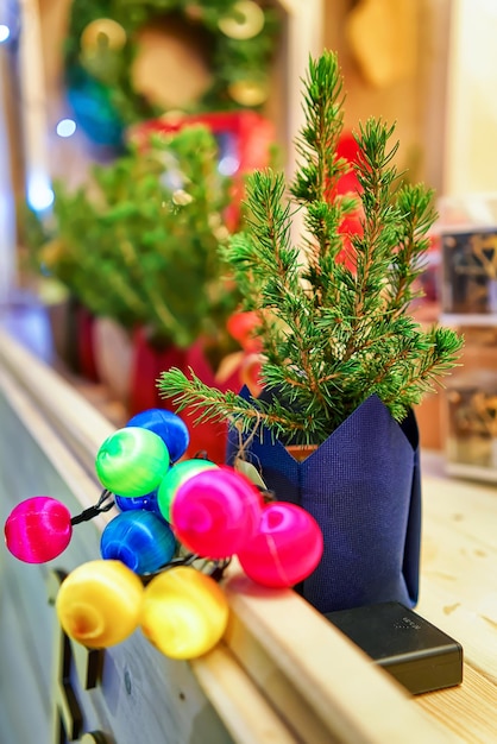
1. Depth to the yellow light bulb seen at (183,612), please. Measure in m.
It's roughly 0.571 meters from the lens.
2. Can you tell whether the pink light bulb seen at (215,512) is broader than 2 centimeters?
yes
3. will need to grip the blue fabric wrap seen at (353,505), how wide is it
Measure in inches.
Probably around 4.3 inches.
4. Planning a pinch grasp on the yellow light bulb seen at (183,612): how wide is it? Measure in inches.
roughly 1.9 inches
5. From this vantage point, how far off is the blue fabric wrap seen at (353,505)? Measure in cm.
Its depth is about 67.1 centimeters.
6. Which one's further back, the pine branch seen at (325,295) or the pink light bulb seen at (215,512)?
Looks like the pine branch.
